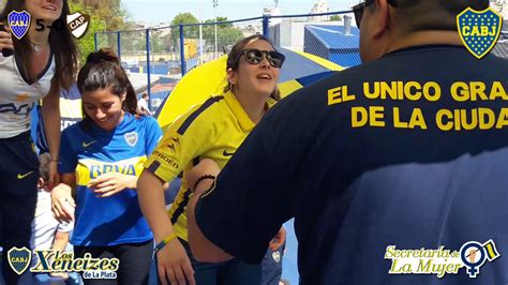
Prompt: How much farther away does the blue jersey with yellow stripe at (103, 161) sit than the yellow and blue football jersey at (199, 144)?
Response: 41 cm

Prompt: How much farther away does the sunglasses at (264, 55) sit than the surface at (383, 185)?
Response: 114 cm

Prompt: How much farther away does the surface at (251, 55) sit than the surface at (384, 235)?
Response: 109 cm

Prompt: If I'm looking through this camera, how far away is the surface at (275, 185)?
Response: 174 cm

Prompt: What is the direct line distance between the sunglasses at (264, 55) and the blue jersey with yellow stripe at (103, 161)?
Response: 72 cm

